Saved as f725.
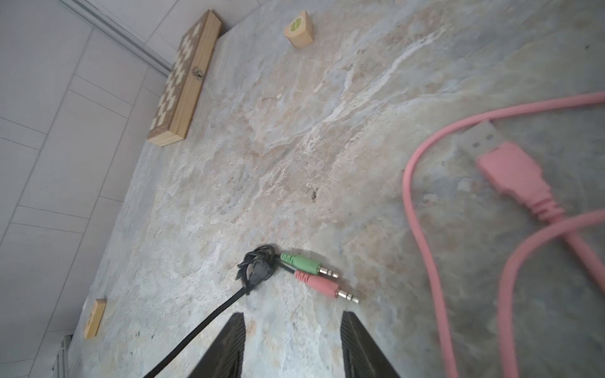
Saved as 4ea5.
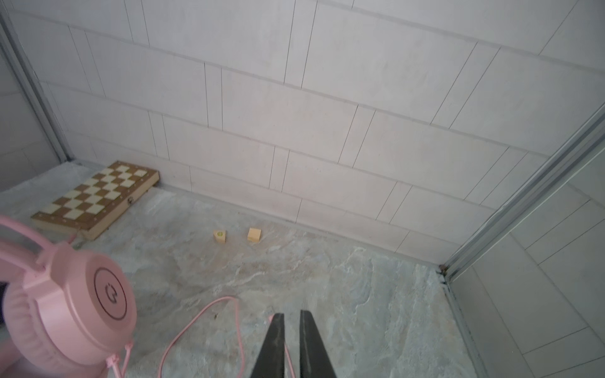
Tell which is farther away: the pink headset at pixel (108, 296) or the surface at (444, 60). surface at (444, 60)
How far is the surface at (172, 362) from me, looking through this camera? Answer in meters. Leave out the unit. 0.338
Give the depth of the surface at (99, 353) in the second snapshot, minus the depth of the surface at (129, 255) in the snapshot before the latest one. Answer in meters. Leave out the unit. -0.249
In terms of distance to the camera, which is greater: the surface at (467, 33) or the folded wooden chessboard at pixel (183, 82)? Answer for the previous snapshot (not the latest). folded wooden chessboard at pixel (183, 82)
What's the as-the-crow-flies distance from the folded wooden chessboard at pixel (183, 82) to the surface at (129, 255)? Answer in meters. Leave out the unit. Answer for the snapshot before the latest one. 0.322
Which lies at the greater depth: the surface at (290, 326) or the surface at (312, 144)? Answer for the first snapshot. surface at (312, 144)
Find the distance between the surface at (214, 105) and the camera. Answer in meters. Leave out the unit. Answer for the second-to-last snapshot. 0.345
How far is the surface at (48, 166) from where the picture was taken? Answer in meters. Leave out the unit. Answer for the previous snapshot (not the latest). 0.497
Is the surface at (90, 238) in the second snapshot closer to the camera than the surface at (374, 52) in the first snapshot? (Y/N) N
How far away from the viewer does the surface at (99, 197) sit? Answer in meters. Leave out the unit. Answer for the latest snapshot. 0.512
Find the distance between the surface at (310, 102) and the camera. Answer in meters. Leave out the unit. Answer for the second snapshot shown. 0.455
